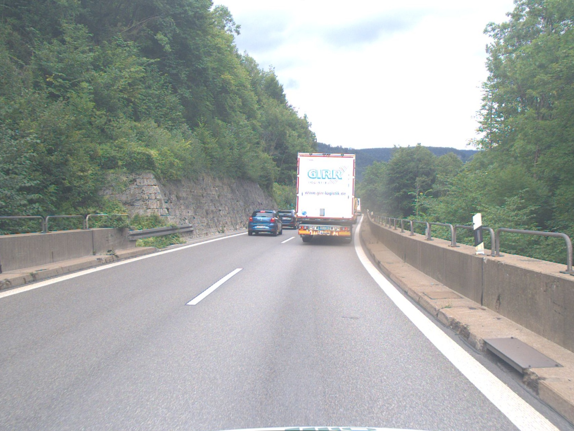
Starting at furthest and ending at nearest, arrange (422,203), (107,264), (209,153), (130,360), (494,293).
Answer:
(422,203), (209,153), (107,264), (494,293), (130,360)

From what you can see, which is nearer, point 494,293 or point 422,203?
point 494,293

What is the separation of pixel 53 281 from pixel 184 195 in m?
18.3

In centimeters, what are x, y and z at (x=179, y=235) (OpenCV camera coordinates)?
(-486, 85, 2640)

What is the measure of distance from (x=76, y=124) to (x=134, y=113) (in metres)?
5.90

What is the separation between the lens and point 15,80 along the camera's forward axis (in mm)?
22742

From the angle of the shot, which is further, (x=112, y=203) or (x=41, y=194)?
(x=112, y=203)

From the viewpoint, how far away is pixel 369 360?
6.15 meters

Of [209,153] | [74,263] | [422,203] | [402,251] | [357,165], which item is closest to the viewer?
[74,263]

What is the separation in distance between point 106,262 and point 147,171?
36.1ft

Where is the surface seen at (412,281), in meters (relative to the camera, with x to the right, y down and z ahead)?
(2.59, 1.28, 11.89)

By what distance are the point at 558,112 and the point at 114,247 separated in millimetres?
23696

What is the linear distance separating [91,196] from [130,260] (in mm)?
7991

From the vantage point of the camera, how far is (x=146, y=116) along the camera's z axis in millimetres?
32213

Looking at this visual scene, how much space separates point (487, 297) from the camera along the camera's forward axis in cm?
854

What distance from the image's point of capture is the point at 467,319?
7711mm

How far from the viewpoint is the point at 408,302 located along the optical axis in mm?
10201

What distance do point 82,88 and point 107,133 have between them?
7.56 feet

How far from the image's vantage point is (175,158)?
29.5m

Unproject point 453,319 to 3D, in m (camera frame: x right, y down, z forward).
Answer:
(2.26, 1.35, 7.82)

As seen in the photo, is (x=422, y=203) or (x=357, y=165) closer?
(x=357, y=165)

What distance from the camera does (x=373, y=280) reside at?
1344 centimetres

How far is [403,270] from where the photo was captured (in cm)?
1418
